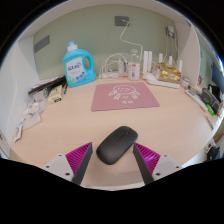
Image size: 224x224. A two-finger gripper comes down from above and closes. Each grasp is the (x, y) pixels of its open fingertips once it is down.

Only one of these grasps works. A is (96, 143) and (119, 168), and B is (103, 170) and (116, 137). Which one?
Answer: A

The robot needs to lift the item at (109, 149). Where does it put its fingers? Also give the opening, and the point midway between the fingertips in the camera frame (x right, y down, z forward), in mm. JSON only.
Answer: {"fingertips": [[98, 142], [128, 158]], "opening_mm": 81, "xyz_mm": [2, 90, 189]}

